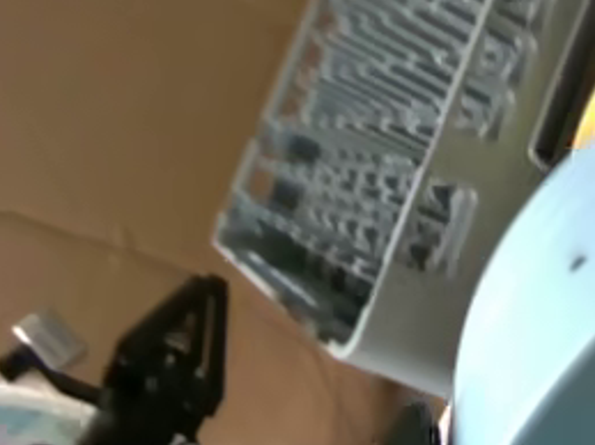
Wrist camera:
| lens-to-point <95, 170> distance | 104.5 cm. |
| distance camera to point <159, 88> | 104.3 cm. |
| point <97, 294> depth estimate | 107.8 cm. |
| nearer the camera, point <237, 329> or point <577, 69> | Point <577, 69>. |
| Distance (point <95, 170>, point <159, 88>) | 13.7 cm. |
